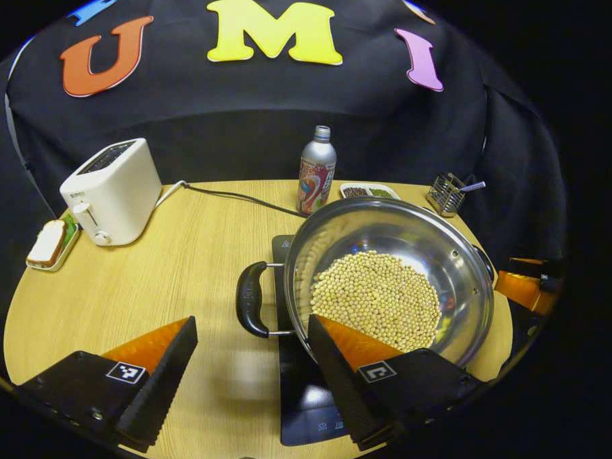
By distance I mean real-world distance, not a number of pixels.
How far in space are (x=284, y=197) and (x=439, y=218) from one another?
0.33 metres

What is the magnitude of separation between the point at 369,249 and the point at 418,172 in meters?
0.68

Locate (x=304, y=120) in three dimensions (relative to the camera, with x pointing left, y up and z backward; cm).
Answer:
(-1.4, 36.1, -56.8)

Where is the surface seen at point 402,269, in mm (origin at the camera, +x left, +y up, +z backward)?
(-154, -67, -312)

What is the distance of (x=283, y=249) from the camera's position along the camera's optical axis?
347 mm

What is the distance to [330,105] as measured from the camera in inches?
21.67

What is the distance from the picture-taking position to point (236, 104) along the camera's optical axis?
48.1 cm

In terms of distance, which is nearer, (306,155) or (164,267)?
(164,267)

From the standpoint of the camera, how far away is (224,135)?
529mm

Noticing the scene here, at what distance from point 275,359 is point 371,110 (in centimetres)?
74.2

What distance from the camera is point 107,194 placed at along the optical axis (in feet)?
0.75

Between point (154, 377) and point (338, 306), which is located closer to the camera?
point (154, 377)

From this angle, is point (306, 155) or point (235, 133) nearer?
point (306, 155)

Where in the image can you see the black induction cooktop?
[302, 397]

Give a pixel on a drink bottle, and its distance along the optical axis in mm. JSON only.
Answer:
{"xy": [317, 170], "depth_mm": 376}

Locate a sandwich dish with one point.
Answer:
(51, 244)

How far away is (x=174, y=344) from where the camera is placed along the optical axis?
83 mm

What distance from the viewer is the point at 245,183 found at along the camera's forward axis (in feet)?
1.69

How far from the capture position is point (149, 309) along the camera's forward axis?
230mm

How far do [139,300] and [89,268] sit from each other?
0.16 metres

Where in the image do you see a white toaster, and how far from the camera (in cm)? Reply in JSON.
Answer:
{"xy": [112, 190], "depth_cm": 23.4}
